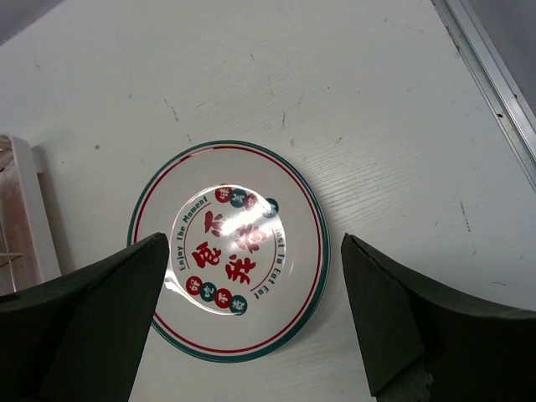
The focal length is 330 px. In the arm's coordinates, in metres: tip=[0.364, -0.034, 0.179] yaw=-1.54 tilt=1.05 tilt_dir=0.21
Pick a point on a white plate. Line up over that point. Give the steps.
White plate: pixel (240, 218)
Where the gripper would land: (310, 246)
Offset right in the image ≈ -0.069 m
Offset up in the image ≈ 0.027 m
Image right, in the arm's axes = (cos(yaw), sin(yaw)) = (cos(-1.54), sin(-1.54)) = (0.031, -1.000)
Image up, in the arm's axes = (-sin(yaw), cos(yaw)) = (1.000, 0.031)
Move = offset right × image right + offset up × image up = -0.069 × (0.031, -1.000) + 0.027 × (1.000, 0.031) = (0.025, 0.070) m
Goal = tip + move = (0.364, -0.034) + (0.025, 0.070) = (0.389, 0.036) m
Distance to move = √(0.025² + 0.070²) = 0.074 m
Lined up before moving (within 0.02 m)? 0.074 ≥ 0.02, so no
